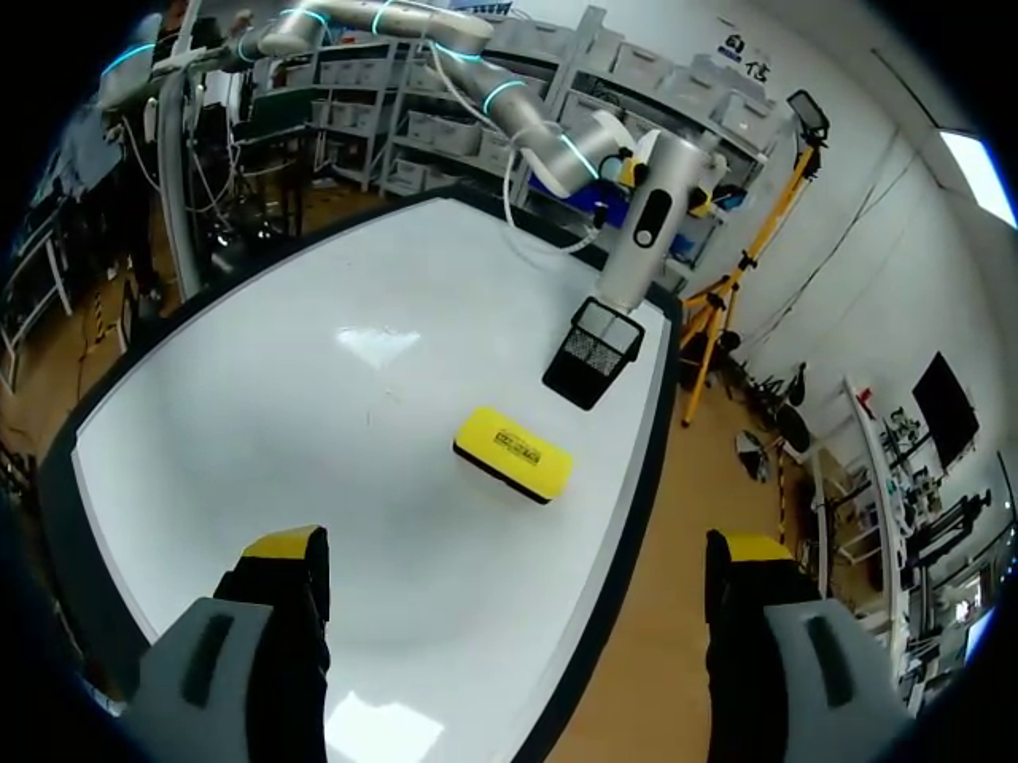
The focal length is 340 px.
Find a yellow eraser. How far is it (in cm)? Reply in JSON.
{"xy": [535, 468], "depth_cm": 29.9}
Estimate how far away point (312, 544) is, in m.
0.073
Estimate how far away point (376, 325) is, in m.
0.384
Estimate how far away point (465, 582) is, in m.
0.240
